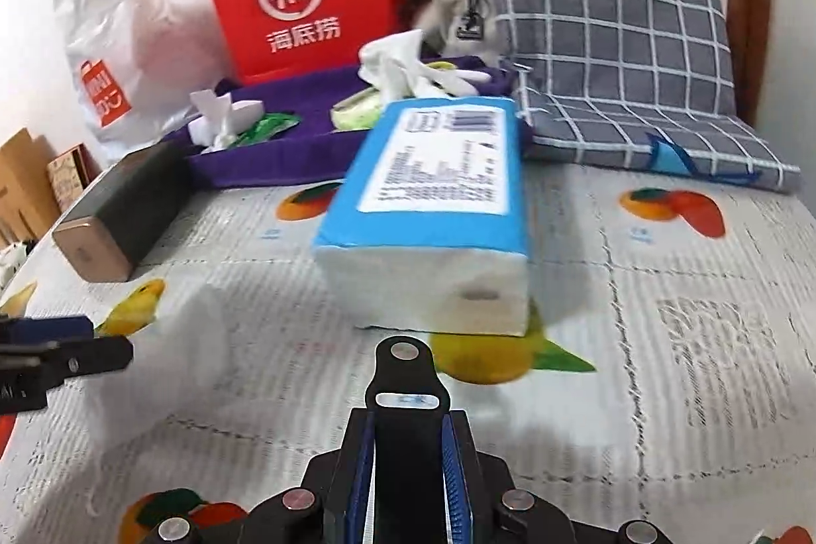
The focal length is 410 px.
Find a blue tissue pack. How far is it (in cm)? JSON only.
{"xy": [434, 212], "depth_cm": 16.5}
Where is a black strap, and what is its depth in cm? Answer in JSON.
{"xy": [405, 384], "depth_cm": 13.4}
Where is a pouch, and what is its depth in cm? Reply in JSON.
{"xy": [202, 331], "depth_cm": 22.2}
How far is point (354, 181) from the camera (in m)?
0.191
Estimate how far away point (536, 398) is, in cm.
16.6
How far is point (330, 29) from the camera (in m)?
0.389
